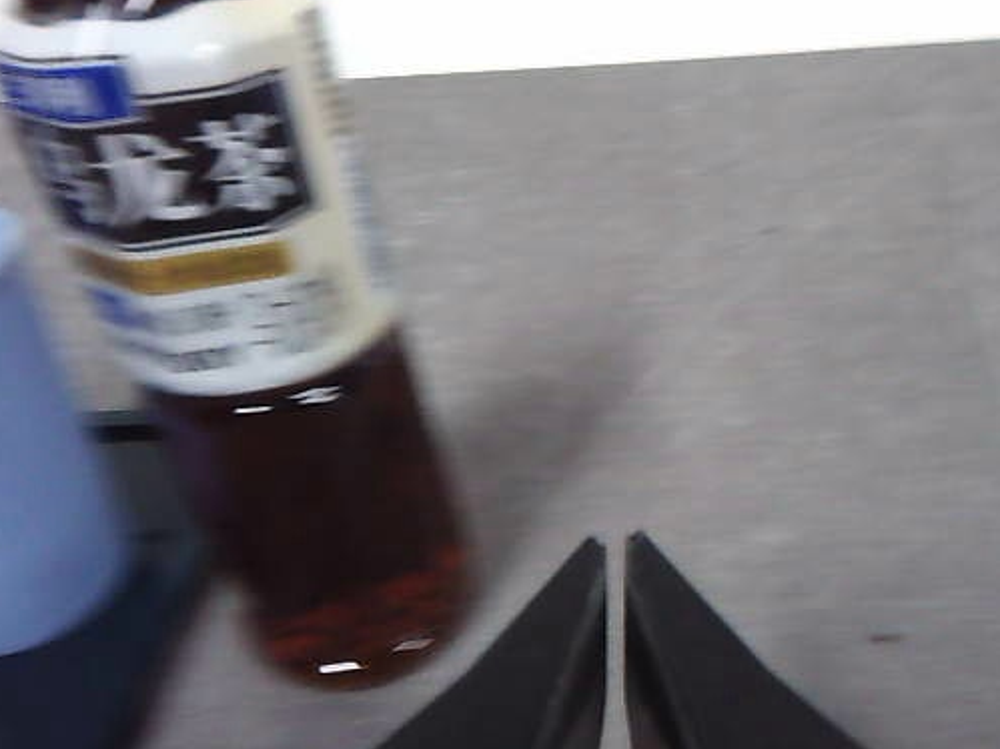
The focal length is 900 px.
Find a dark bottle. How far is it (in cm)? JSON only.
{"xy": [235, 275], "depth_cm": 17.2}
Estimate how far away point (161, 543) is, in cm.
28.4
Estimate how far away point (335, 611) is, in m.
0.23
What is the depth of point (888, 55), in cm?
66.6
